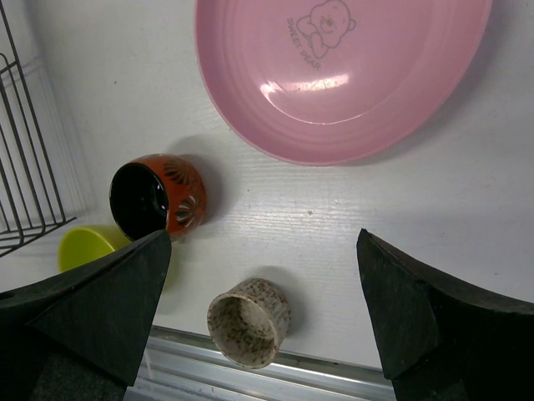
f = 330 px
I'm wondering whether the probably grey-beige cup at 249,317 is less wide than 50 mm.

nope

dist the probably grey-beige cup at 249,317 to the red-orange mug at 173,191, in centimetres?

around 14.5 cm

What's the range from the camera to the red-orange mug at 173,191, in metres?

around 0.267 m

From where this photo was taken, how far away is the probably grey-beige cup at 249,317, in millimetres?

around 319 mm

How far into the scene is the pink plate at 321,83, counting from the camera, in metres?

around 0.244 m

